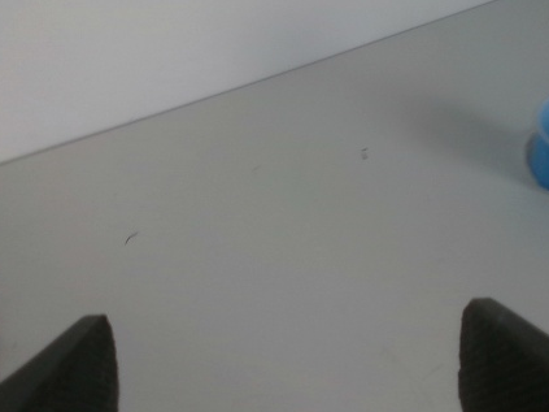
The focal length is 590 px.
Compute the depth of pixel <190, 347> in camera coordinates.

52.9 cm.

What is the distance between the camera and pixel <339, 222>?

It's roughly 56.5 cm from the lens.

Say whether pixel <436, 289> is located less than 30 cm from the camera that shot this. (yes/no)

no

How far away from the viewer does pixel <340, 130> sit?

62.3 cm.

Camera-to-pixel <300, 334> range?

That's 51.5 cm.

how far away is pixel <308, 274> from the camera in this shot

About 54.4 cm from the camera.

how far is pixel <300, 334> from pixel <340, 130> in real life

Just about 22.6 cm.

